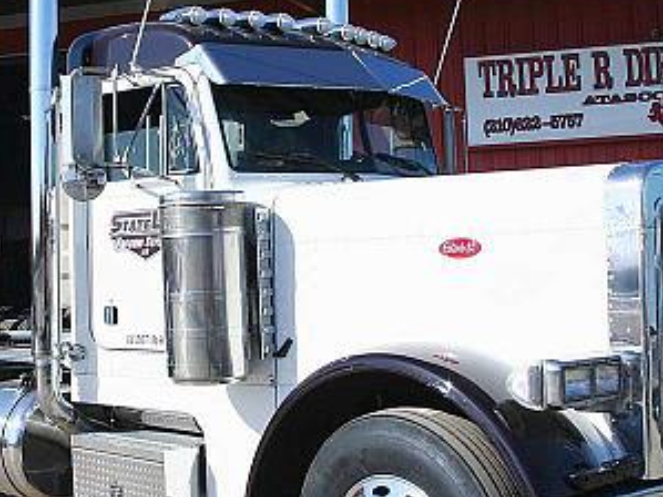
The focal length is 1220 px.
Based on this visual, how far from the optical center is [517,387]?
4.08 meters

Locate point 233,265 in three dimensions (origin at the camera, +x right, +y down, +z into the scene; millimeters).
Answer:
(-416, 71, 5164)

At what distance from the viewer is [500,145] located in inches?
593

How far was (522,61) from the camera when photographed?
1497cm

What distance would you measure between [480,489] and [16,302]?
810 centimetres

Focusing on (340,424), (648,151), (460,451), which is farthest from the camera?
(648,151)

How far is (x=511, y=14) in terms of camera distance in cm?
1510

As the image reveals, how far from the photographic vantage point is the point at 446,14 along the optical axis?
1537 centimetres

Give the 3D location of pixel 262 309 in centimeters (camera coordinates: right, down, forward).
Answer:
(-29, 26, 518)

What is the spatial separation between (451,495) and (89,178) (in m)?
2.43

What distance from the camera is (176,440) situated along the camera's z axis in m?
5.58

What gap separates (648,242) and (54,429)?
353 cm

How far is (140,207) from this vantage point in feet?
18.9

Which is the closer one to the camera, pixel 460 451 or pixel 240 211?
pixel 460 451

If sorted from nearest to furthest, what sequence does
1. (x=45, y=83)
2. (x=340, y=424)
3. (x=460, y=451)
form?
(x=460, y=451) → (x=340, y=424) → (x=45, y=83)

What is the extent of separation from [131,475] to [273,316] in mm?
1084

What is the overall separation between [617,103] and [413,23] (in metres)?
2.76

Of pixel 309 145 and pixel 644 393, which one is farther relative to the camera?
pixel 309 145

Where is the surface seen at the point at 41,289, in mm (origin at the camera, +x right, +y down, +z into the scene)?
(-1559, 222, 6450)

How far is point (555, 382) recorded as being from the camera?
3.96 metres

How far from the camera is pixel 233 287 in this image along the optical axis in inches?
203

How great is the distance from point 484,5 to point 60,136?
9866 mm
